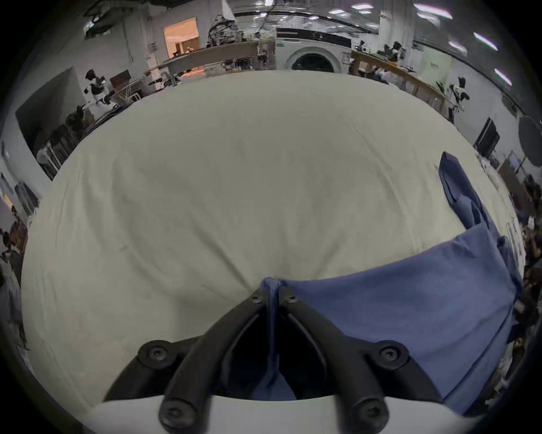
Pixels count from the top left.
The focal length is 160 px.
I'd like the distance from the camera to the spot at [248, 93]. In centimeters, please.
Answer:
approx. 28.4cm
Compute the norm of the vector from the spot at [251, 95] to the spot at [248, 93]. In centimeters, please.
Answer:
approx. 2.2cm
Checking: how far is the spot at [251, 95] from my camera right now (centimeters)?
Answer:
approx. 27.5cm
